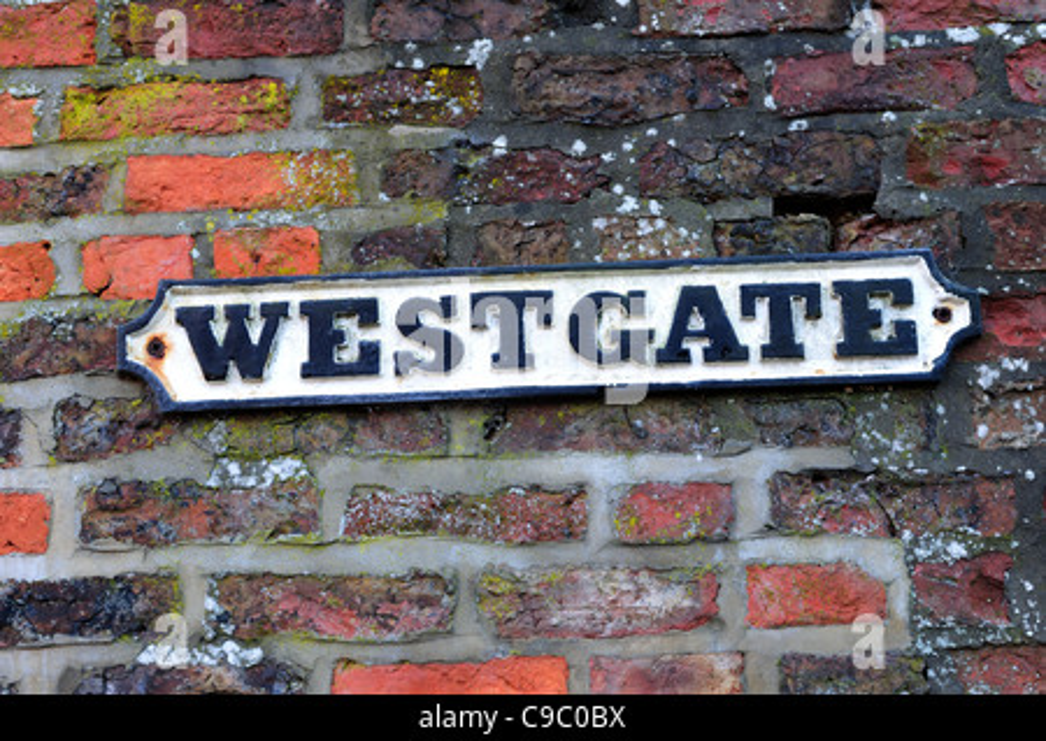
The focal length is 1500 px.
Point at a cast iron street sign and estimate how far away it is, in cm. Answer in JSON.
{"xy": [552, 328], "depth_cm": 138.7}
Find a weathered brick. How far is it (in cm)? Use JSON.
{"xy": [891, 505], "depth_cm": 137.1}
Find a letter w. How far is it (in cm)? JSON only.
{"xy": [231, 340], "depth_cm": 139.5}
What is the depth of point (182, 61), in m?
1.458
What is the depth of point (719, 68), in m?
1.431
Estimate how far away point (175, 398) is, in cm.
139.2
